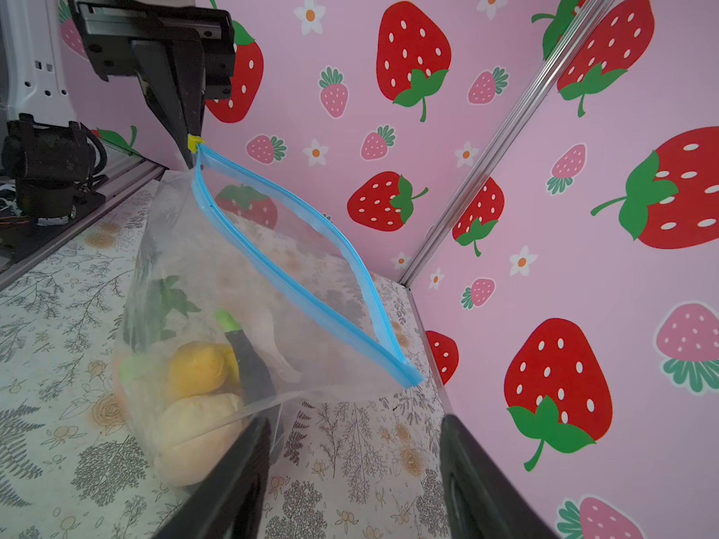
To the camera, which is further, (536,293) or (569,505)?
(536,293)

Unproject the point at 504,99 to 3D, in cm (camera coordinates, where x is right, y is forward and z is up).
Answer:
(35.5, 73.6, 39.0)

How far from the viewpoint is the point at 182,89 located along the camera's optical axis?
0.711ft

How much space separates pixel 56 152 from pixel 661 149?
34.71 inches

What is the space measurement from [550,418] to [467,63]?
2.279 feet

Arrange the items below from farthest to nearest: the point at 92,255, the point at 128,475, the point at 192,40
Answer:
the point at 92,255 > the point at 128,475 > the point at 192,40

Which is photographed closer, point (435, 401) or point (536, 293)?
point (536, 293)

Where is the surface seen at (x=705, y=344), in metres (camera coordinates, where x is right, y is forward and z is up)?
(0.399, 0.357, -0.081)

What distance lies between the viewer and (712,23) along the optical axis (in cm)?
45.8

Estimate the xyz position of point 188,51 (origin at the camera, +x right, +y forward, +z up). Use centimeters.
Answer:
(-12.5, 21.4, 14.9)

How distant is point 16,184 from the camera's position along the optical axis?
1.360 feet

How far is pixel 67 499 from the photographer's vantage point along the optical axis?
0.275 m

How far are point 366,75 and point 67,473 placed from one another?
0.774 m

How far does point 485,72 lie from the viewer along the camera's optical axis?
0.700m

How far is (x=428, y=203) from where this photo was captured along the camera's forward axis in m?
0.866

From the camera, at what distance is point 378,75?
2.238ft

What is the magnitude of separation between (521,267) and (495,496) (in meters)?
0.638

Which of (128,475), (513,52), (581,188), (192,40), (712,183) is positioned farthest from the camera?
(513,52)

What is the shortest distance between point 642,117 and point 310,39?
633mm

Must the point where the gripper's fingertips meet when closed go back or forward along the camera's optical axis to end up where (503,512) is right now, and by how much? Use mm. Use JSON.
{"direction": "back", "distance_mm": 35}

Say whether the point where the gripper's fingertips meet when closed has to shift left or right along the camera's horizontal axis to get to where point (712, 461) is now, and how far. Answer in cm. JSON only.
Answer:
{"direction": "right", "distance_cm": 37.0}

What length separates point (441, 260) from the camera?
2.861ft

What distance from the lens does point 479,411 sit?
59.3 cm

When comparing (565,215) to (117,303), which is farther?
(565,215)

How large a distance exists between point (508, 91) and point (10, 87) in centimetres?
89.4

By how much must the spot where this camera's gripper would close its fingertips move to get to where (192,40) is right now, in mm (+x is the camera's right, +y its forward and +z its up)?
(-120, 119, 205)

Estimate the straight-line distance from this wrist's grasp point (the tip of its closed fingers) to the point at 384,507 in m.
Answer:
0.408
